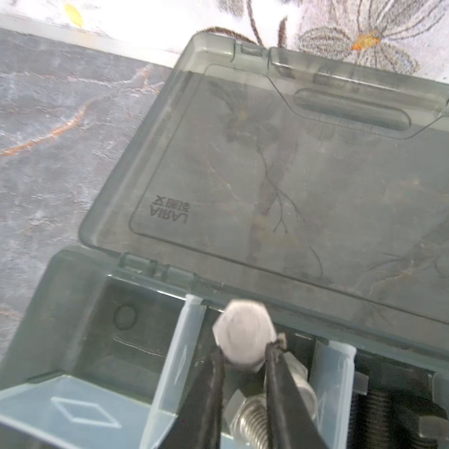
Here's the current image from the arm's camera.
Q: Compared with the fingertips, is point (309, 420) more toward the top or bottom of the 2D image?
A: bottom
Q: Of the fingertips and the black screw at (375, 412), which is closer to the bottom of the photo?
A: the black screw at (375, 412)
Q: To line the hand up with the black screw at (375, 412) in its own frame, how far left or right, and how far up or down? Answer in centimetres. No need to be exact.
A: right by 7, down by 6
